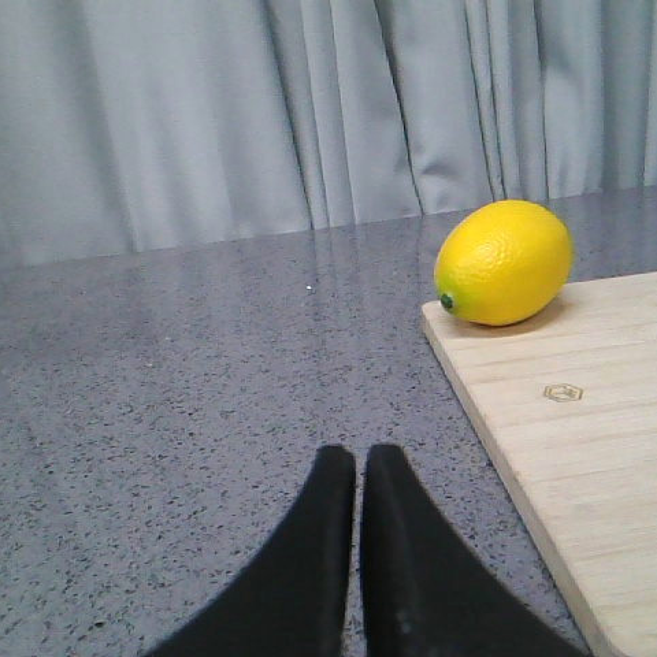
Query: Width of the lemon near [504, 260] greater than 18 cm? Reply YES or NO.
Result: NO
